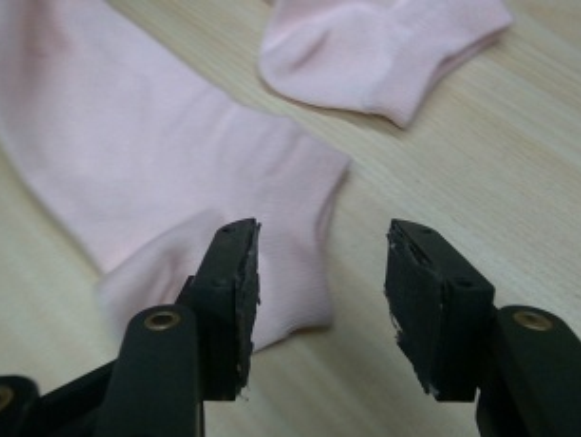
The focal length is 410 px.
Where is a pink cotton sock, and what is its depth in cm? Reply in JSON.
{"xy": [150, 162], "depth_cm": 15.8}
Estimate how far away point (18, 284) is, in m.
0.15
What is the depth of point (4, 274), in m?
0.15
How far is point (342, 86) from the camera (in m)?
0.16
